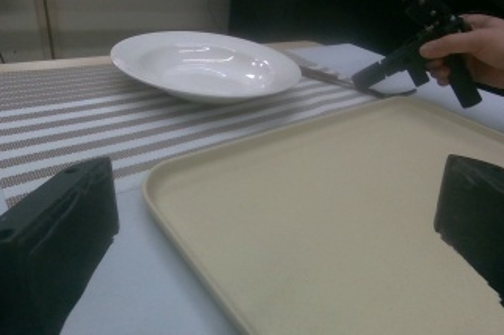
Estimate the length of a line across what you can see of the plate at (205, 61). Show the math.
True span ≈ 20.6 cm
Opposite edges: (117, 67), (298, 67)
Apparent span = 298 − 117 = 181 px
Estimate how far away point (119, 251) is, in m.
0.19
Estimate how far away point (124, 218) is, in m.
0.21
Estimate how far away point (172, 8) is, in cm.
164.7
